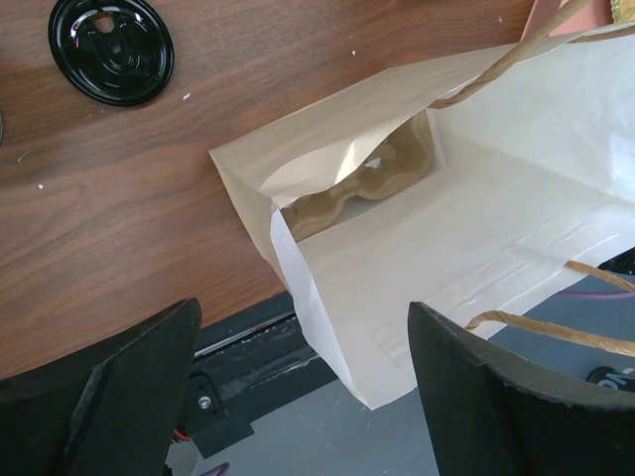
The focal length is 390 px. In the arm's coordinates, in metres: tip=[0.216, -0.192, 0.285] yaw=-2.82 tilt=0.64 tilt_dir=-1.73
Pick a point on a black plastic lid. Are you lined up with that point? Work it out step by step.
Black plastic lid: at (120, 66)
Spot straight below the gripper: (296, 296)
Gap right in the image ≈ -0.082 m
Gap up in the image ≈ 0.115 m
Image right, in the arm's axes = (cos(yaw), sin(yaw)) = (cos(-2.82), sin(-2.82)) = (-0.949, -0.316)
Image up, in the arm's axes = (-sin(yaw), cos(yaw)) = (0.316, -0.949)
Move = gap right × image right + gap up × image up = -0.082 × (-0.949, -0.316) + 0.115 × (0.316, -0.949) = (0.114, -0.083) m
New position = tip + move = (0.216, -0.192) + (0.114, -0.083) = (0.330, -0.275) m
Distance to move = √(0.114² + (-0.083)²) = 0.141 m
Lined up (within 0.02 m)? 0.141 ≥ 0.02, so no
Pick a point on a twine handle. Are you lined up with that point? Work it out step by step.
Twine handle: at (616, 346)
Spot straight below the gripper: (296, 296)
Gap right in the image ≈ 0.079 m
Gap up in the image ≈ 0.003 m
Image right, in the arm's axes = (cos(yaw), sin(yaw)) = (cos(-2.82), sin(-2.82)) = (-0.949, -0.316)
Image up, in the arm's axes = (-sin(yaw), cos(yaw)) = (0.316, -0.949)
Move = gap right × image right + gap up × image up = 0.079 × (-0.949, -0.316) + 0.003 × (0.316, -0.949) = (-0.074, -0.028) m
New position = tip + move = (0.216, -0.192) + (-0.074, -0.028) = (0.142, -0.220) m
Distance to move = √((-0.074)² + (-0.028)²) = 0.079 m
Lined up (within 0.02 m)? 0.079 ≥ 0.02, so no
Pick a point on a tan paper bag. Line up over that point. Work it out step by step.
Tan paper bag: at (526, 192)
Spot straight below the gripper: (296, 296)
Gap right in the image ≈ 0.206 m
Gap up in the image ≈ 0.019 m
Image right, in the arm's axes = (cos(yaw), sin(yaw)) = (cos(-2.82), sin(-2.82)) = (-0.949, -0.316)
Image up, in the arm's axes = (-sin(yaw), cos(yaw)) = (0.316, -0.949)
Move = gap right × image right + gap up × image up = 0.206 × (-0.949, -0.316) + 0.019 × (0.316, -0.949) = (-0.189, -0.083) m
New position = tip + move = (0.216, -0.192) + (-0.189, -0.083) = (0.027, -0.275) m
Distance to move = √((-0.189)² + (-0.083)²) = 0.206 m
Lined up already (within 0.02 m)? 0.206 ≥ 0.02, so no
